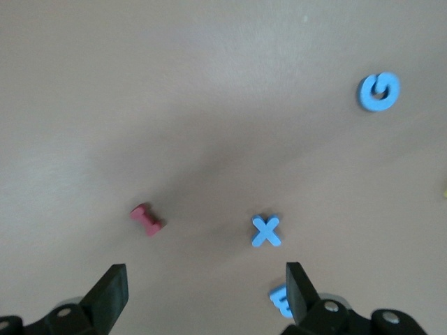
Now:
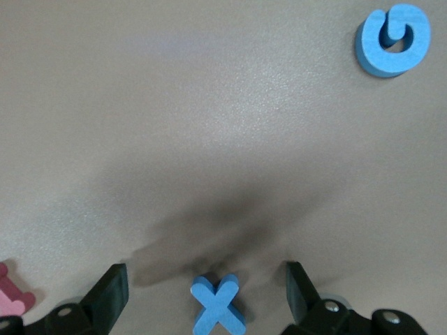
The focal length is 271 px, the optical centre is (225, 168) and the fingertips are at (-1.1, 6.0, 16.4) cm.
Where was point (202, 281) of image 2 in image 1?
[259, 217]
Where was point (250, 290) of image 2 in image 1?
[283, 223]
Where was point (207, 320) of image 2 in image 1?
[260, 238]
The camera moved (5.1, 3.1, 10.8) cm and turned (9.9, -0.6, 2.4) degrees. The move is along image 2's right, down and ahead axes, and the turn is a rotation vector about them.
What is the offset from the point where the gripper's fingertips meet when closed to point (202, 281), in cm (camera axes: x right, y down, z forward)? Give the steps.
In image 1: (259, 217)
Lens distortion: small
With the camera's turn undone = (259, 217) rotated by (-9.9, 0.6, -2.4) degrees = (267, 266)
Disparity in x = 267 − 202 = 65 px
Pixels from centre = 267 − 225 = 42 px
Depth = (focal length × move right − pixels from centre × move ahead) / disparity = (271 × 5.1 − 42 × 10.8) / 65 = (1382.1 − 453.6) / 65 = 928.5 / 65 = 14.3 cm
Right of the camera = (x − centre x) × depth / focal length = (202 − 225) × 14.3 / 271 = -1.2 cm
Down from the camera = (y − centre y) × depth / focal length = (281 − 168) × 14.3 / 271 = 6.0 cm
Offset = (right, down, depth) − fingertips = (-1.2, 6.0, 14.3) − (-1.1, 6.0, 16.4) = (-0.1, 0.0, -2.1) cm
If I closed now, would that point be between the fingertips? yes
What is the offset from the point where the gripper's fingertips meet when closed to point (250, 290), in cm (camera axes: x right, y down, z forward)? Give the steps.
In image 1: (283, 223)
Lens distortion: small
With the camera's turn undone = (283, 223) rotated by (-9.9, 0.6, -2.4) degrees = (292, 271)
Disparity in x = 292 − 250 = 42 px
Pixels from centre = 292 − 225 = 67 px
Depth = (focal length × move right − pixels from centre × move ahead) / disparity = (271 × 5.1 − 67 × 10.8) / 42 = (1382.1 − 723.6) / 42 = 658.5 / 42 = 15.7 cm
Right of the camera = (x − centre x) × depth / focal length = (250 − 225) × 15.7 / 271 = 1.4 cm
Down from the camera = (y − centre y) × depth / focal length = (290 − 168) × 15.7 / 271 = 7.1 cm
Offset = (right, down, depth) − fingertips = (1.4, 7.1, 15.7) − (-1.1, 6.0, 16.4) = (2.5, 1.1, -0.7) cm
If I closed now, would that point be between the fingertips? maybe
